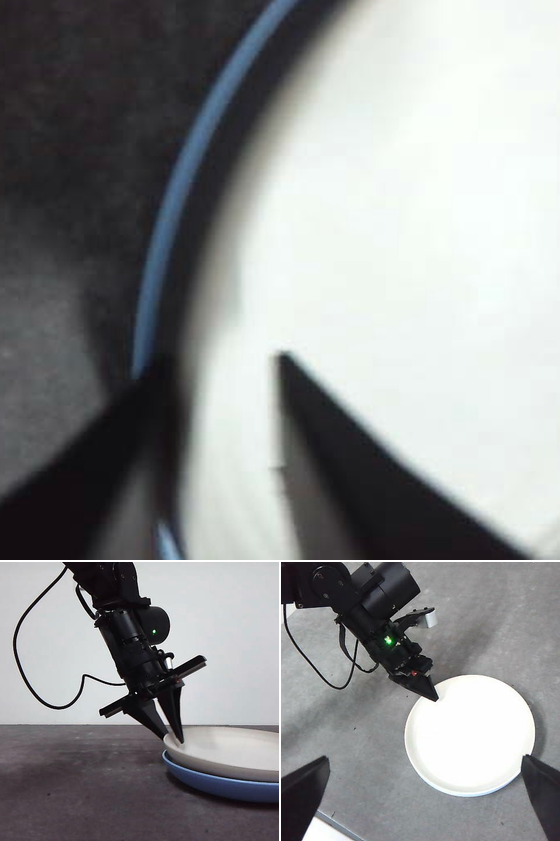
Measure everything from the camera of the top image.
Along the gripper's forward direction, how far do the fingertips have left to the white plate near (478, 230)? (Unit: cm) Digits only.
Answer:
4.5
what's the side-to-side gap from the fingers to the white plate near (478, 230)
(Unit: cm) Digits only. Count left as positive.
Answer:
-5.4
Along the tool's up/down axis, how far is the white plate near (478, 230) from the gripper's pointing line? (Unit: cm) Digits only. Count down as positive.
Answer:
-0.7
